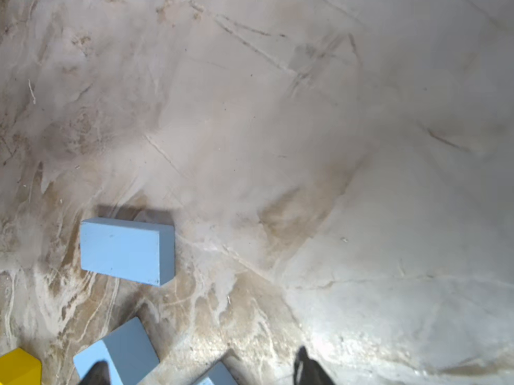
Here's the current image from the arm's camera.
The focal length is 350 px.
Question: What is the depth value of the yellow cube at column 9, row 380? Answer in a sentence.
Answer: The yellow cube at column 9, row 380 has a depth from the camera of 9.6 inches.

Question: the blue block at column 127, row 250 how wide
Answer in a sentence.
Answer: To grasp the blue block at column 127, row 250, the gripper must open about 1.2 inches.

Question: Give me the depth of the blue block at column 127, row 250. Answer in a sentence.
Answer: In this image, the depth of the blue block at column 127, row 250 is roughly 7.7 inches.

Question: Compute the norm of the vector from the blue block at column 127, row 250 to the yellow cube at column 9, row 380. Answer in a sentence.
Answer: Going straight from the blue block at column 127, row 250 to the yellow cube at column 9, row 380 covers 5.5 inches.

